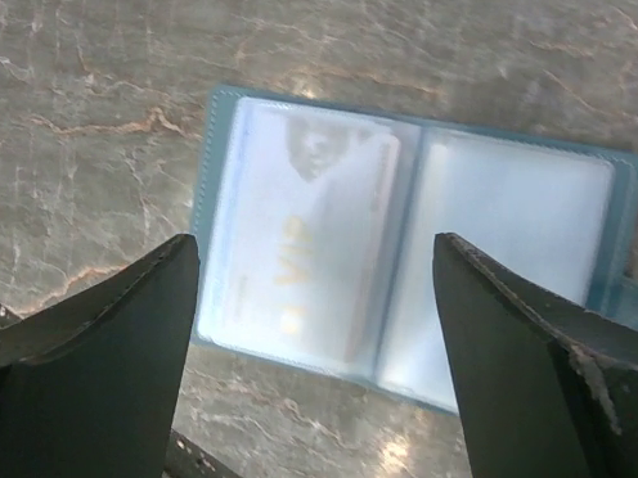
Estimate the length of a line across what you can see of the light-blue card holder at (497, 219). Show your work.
Real size ≈ 10.0 cm
Opposite edges: (401, 396), (446, 124)
Apparent size = √((446 − 401)² + (396 − 124)²) = 276 px
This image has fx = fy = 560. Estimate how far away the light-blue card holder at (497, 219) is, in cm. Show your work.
Depth = focal length × real size / apparent size = 560 × 10.0 / 276 = 20.3 cm
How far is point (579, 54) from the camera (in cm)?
19.5
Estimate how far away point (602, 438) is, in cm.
6.2
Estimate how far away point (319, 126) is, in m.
0.203
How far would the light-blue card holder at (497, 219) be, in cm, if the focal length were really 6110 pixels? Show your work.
Depth = focal length × real size / apparent size = 6110 × 10.0 / 276 = 221.4 cm
